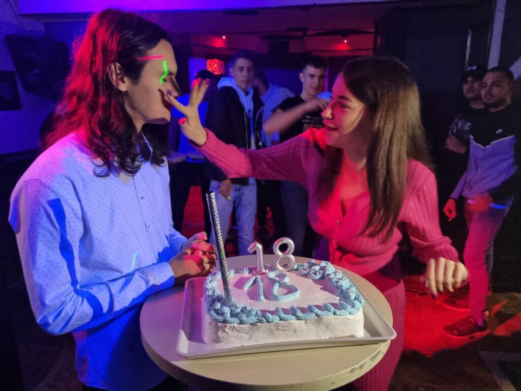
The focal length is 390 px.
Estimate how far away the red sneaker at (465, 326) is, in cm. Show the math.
Edges: (450, 335), (485, 320)
True size parallel to the image plane ≈ 25.8 cm
Apparent size = √((485 - 450)² + (335 - 320)²) = 38 px
Distance from the camera = focal length · true size / apparent size = 390 · 25.8 / 38 = 264.8 cm
